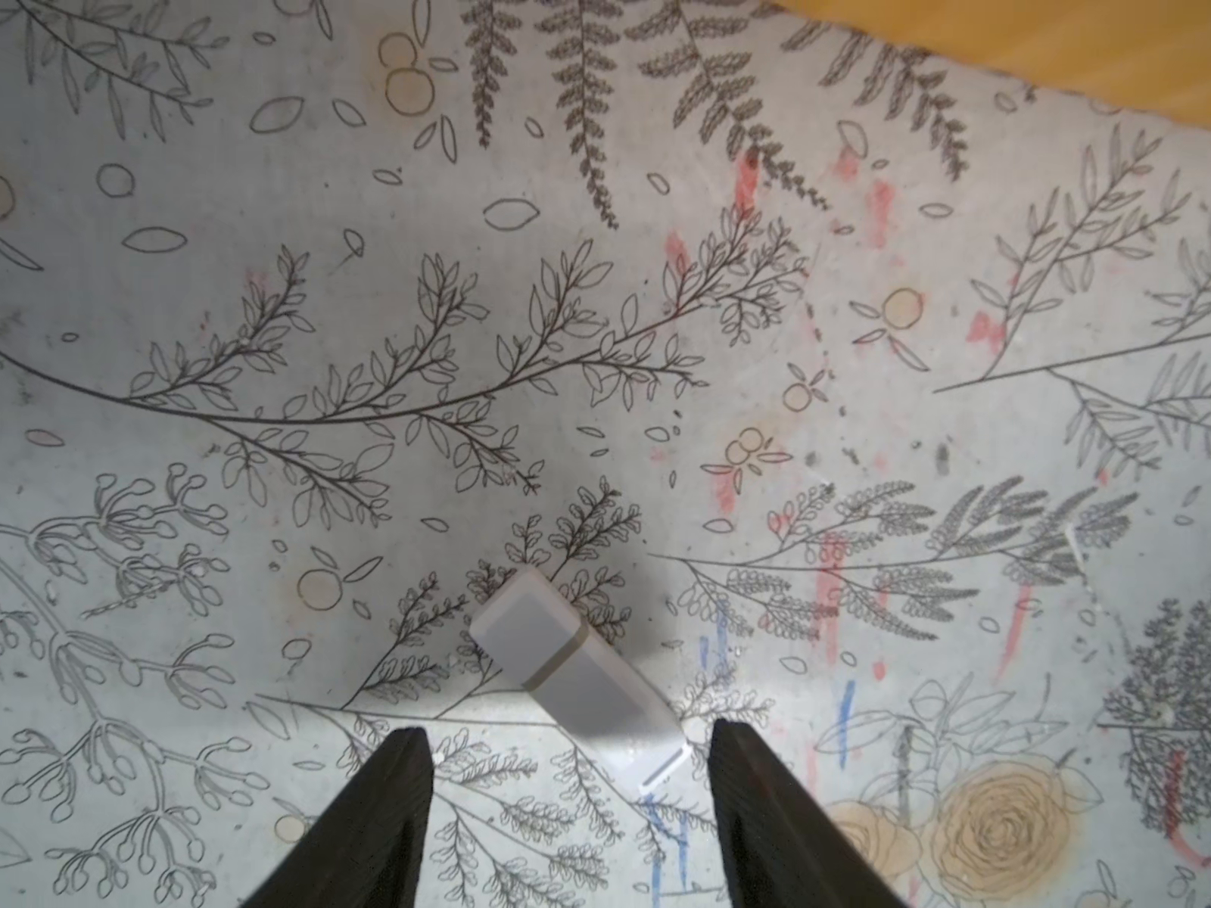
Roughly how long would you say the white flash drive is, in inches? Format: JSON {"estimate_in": 2.1}
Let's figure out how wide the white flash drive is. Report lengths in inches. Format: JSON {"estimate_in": 0.8}
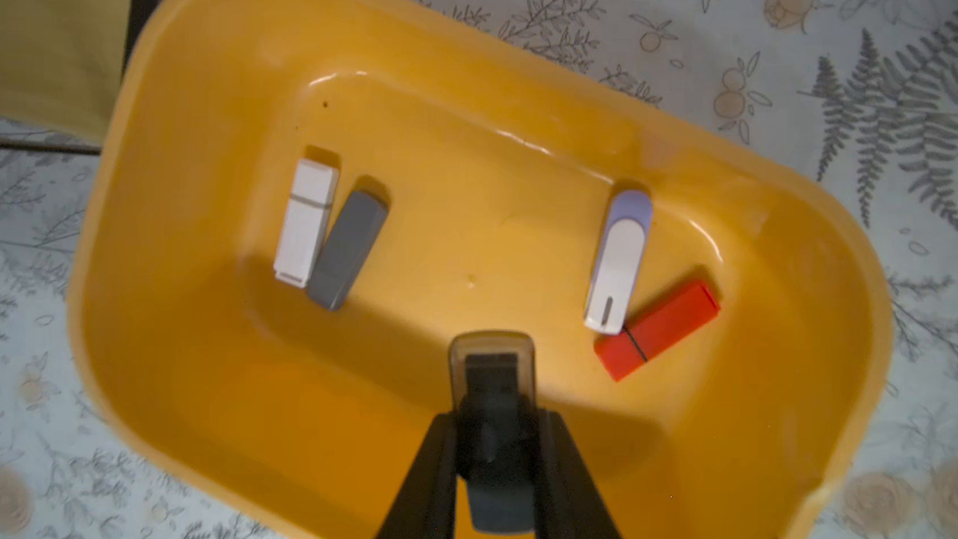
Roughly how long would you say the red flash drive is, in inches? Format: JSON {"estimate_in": 2.2}
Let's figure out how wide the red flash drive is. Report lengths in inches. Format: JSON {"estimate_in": 0.7}
